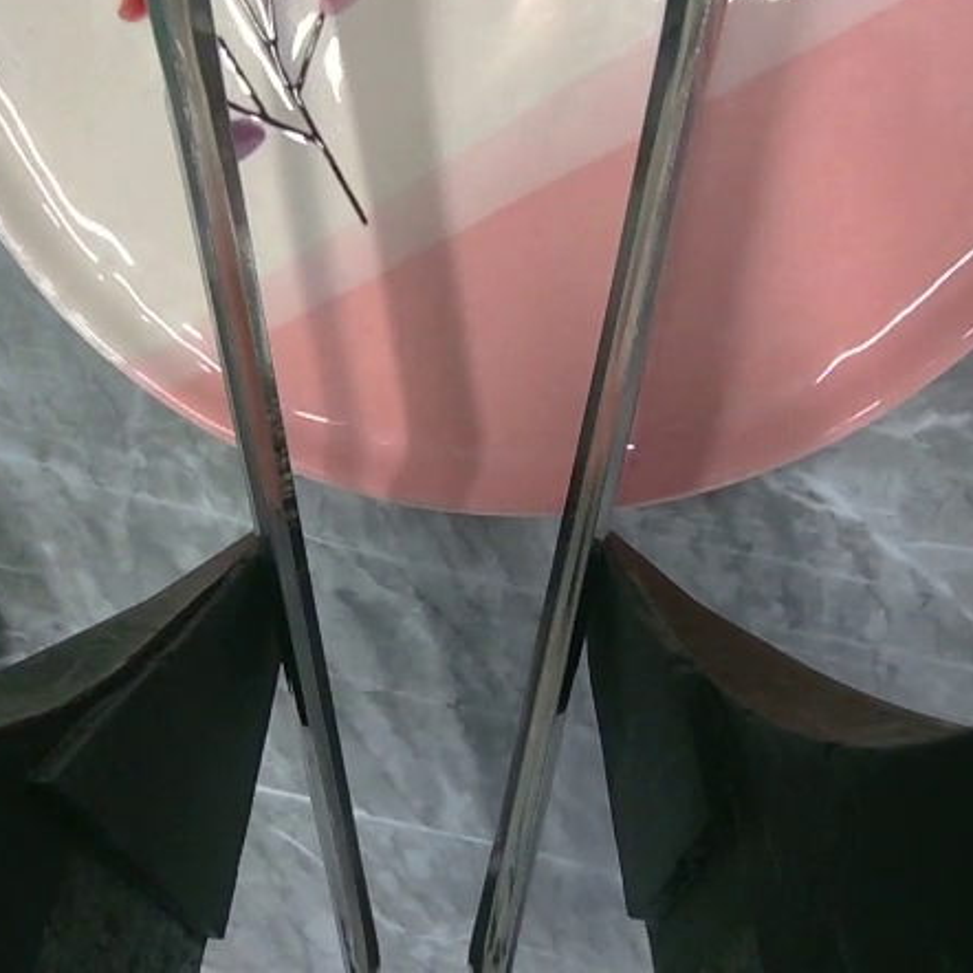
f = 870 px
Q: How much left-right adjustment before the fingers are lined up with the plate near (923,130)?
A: It comes to 74 millimetres right.
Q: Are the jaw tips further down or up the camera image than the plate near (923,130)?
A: The jaw tips are further down in the camera image.
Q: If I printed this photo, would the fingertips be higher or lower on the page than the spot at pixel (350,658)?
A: The fingertips are higher in the photo.
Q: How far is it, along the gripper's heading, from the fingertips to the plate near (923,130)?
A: 37 millimetres forward.
